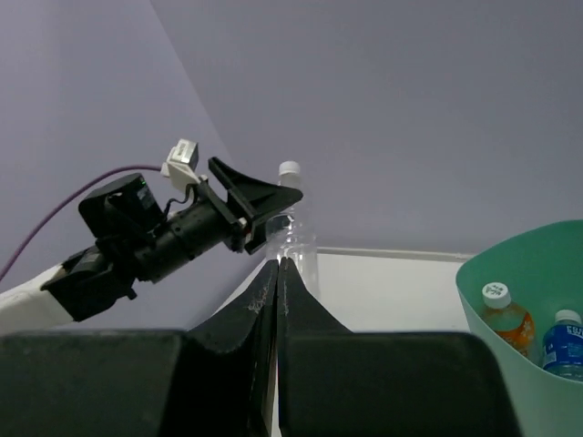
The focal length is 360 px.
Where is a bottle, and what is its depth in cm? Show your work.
Pixel: (290, 232)
Endpoints: (266, 232), (313, 229)
Span in pixels = √((313 − 266)² + (232 − 229)²) = 47 px
Real span ≈ 6.0 cm
Distance from the camera = focal length × real span / span in pixels = 360 × 6.0 / 47 = 46.0 cm
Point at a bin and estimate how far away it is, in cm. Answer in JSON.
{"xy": [539, 263], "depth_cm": 47.2}
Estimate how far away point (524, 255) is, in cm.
46.8
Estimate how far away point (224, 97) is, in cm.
100.4
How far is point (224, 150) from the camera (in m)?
1.112
